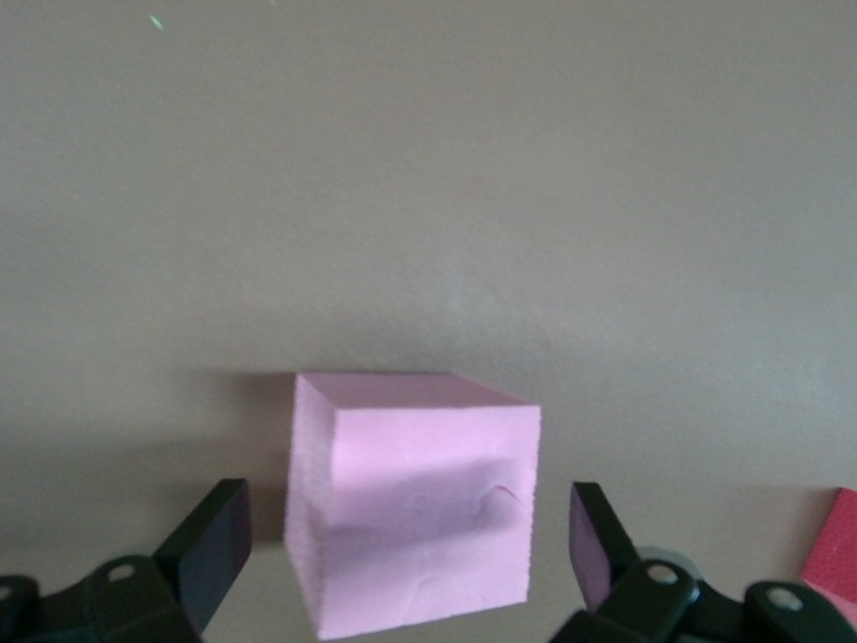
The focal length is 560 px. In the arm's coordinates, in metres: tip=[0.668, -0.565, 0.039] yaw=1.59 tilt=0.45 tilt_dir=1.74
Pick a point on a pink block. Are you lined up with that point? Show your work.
Pink block: pixel (413, 466)
Spot straight below the gripper: (409, 514)
Error right in the image ≈ -0.004 m
Error up in the image ≈ 0.019 m
Image right, in the arm's axes = (cos(yaw), sin(yaw)) = (cos(1.59), sin(1.59)) = (-0.019, 1.000)
Image up, in the arm's axes = (-sin(yaw), cos(yaw)) = (-1.000, -0.019)
Move = error right * image right + error up * image up = -0.004 * (-0.019, 1.000) + 0.019 * (-1.000, -0.019) = (-0.019, -0.004) m
Goal = tip + move = (0.668, -0.565) + (-0.019, -0.004) = (0.649, -0.569) m
Length of the move = sqrt((-0.019)^2 + (-0.004)^2) = 0.019 m
Lined up (within 0.02 m)? 0.019 < 0.02, so yes
